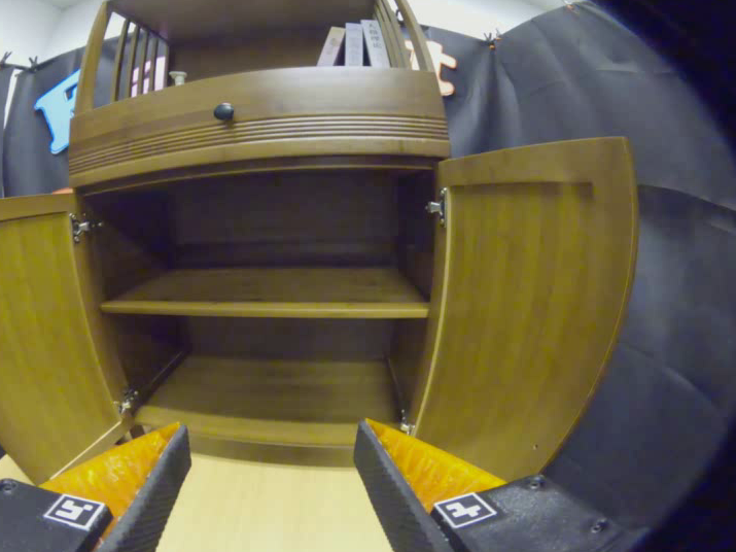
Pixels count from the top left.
<question>Which one is closer up, the spot at pixel (520,279) or the dark knob at pixel (223,111)?
A. the dark knob at pixel (223,111) B. the spot at pixel (520,279)</question>
<answer>B. the spot at pixel (520,279)</answer>
<question>From this vantage point, how far off is the spot at pixel (246,356)?
A. 79.5 cm B. 39.3 cm</question>
<answer>A. 79.5 cm</answer>
<question>i need the depth for the wooden shoe cabinet at pixel (267,129)
A. 7.8 cm B. 22.0 cm C. 13.1 cm D. 36.9 cm</question>
<answer>D. 36.9 cm</answer>
<question>Range to the spot at pixel (526,232)?
A. 13.1 cm B. 44.1 cm C. 24.0 cm</question>
<answer>C. 24.0 cm</answer>
